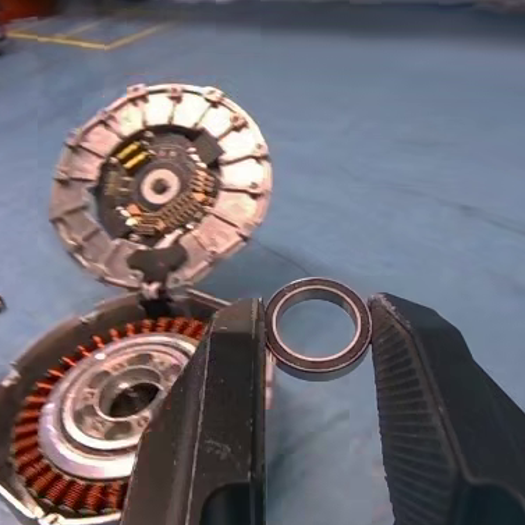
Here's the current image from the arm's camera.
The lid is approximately 0.091m in width.
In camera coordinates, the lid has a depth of 0.233m.
